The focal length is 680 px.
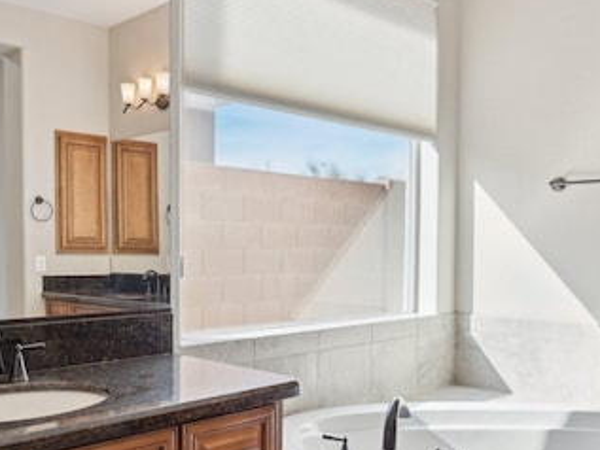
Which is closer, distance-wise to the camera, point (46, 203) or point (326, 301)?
point (46, 203)

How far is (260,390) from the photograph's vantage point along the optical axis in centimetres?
155

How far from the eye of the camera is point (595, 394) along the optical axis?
9.25 ft

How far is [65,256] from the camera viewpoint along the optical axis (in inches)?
72.7

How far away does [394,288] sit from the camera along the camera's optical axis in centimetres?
323

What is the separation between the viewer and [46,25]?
183 cm

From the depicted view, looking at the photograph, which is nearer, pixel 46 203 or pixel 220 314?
pixel 46 203

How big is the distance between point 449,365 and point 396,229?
0.68 metres

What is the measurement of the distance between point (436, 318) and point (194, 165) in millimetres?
1344

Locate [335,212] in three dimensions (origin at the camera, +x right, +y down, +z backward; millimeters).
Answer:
(160, -56, -3119)

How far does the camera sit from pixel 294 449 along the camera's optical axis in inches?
81.2

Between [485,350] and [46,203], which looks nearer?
[46,203]

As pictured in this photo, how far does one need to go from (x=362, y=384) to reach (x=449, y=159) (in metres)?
1.14

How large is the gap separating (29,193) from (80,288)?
0.29 meters

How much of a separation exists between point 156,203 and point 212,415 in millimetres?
794

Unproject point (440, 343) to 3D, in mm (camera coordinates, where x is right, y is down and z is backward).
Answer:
(636, 541, -3152)

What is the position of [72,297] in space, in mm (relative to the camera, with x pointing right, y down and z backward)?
(-620, 199, -1838)

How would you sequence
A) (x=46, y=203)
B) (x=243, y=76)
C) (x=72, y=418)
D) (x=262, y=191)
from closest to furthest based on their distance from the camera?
(x=72, y=418), (x=46, y=203), (x=243, y=76), (x=262, y=191)

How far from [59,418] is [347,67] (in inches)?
75.8

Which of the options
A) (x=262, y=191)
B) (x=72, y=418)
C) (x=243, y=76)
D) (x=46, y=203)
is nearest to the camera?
(x=72, y=418)

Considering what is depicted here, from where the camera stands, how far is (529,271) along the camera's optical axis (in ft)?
9.86

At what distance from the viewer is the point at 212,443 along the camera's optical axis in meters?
1.46

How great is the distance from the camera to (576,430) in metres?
2.58
